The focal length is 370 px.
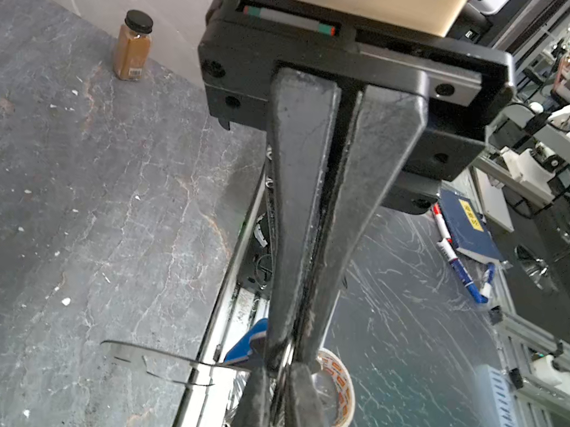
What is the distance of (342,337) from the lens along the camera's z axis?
0.543 m

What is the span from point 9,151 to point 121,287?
8.73 inches

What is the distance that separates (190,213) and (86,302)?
178 mm

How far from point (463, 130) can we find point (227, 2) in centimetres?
8.9

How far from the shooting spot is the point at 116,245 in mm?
456

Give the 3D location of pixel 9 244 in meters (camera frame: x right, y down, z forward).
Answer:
(-0.299, 0.030, 0.398)

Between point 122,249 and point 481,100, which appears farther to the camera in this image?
point 122,249

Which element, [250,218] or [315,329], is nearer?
[315,329]

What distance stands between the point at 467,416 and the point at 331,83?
0.613m

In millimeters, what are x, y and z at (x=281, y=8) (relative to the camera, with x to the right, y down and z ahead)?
(-1, -62, 114)

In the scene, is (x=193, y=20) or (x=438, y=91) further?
(x=193, y=20)

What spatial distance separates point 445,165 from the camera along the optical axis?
0.140 m

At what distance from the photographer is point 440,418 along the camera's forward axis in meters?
0.544

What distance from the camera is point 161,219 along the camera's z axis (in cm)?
50.6

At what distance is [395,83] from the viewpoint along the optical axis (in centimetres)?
10.5

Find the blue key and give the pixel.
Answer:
(246, 344)

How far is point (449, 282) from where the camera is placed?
2.416ft

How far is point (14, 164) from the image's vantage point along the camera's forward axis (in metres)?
0.448
